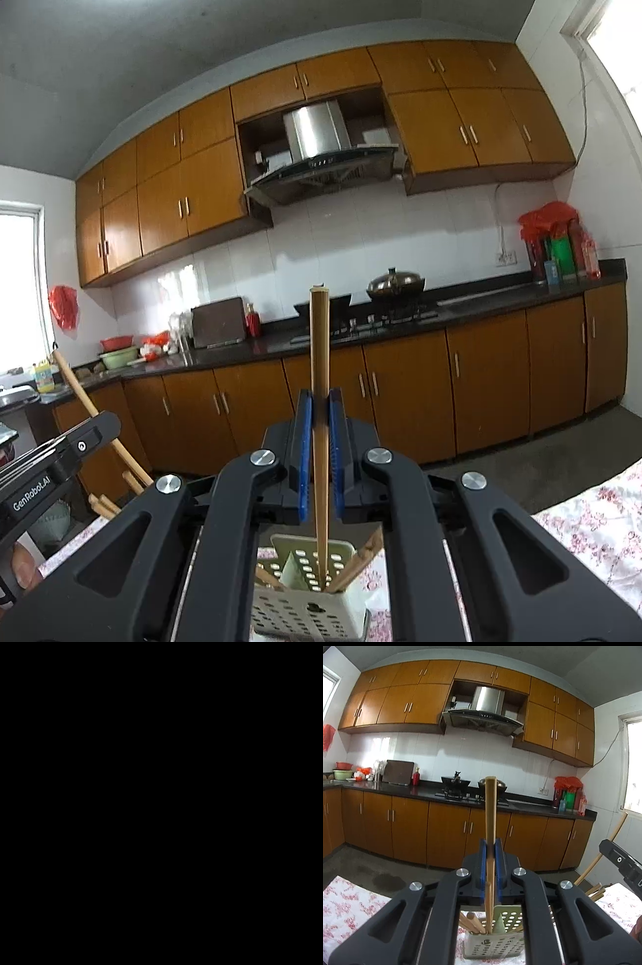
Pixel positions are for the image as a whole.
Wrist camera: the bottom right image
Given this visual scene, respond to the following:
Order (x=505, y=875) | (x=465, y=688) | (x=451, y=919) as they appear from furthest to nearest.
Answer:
(x=465, y=688) > (x=505, y=875) > (x=451, y=919)

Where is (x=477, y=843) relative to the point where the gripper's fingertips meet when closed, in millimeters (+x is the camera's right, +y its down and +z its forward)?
(-52, 313, 1239)

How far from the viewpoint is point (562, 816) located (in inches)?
56.33

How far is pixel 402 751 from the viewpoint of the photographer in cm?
164.4

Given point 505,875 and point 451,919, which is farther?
point 505,875

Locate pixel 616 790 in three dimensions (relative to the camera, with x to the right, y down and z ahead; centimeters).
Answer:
(151.7, -17.7, 121.1)

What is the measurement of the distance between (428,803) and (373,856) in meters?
0.929

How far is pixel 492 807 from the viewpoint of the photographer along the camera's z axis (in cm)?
9.8

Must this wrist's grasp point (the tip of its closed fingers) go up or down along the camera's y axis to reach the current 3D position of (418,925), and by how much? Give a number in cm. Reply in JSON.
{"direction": "down", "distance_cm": 1.8}

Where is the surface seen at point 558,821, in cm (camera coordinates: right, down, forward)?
(79.0, 17.1, 143.5)

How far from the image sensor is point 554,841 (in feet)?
4.831

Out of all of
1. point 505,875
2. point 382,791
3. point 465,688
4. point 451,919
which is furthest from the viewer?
point 465,688

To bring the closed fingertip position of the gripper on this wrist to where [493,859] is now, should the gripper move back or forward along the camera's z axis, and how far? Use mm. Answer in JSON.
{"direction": "back", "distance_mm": 18}

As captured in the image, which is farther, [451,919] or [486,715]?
[486,715]

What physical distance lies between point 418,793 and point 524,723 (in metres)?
1.312

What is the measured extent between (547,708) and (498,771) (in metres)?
1.012

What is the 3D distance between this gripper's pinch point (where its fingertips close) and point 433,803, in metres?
1.210

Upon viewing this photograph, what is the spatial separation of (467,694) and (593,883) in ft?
9.417

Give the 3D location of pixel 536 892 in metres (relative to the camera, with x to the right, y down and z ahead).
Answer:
(0.026, 0.042, 0.060)

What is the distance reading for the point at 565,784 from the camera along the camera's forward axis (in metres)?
1.748

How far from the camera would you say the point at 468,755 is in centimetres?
175.3

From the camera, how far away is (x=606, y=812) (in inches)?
52.06

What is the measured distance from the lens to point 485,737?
68.48 inches

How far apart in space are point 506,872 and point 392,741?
2.134 metres

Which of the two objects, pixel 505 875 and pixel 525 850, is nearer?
pixel 505 875

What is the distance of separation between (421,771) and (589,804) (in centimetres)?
220.8

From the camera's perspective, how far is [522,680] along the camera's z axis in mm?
1297
